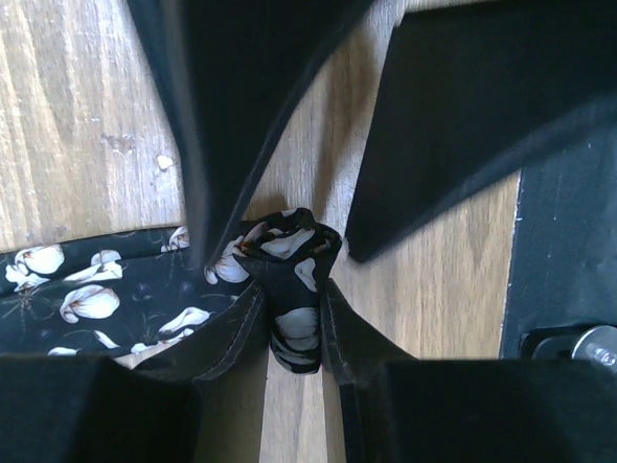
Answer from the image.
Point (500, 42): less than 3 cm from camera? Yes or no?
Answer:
no
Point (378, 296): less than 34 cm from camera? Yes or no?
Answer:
yes
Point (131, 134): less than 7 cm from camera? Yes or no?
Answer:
no
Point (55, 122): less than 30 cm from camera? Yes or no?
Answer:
yes
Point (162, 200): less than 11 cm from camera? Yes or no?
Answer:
no
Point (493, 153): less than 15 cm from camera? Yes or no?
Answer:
yes
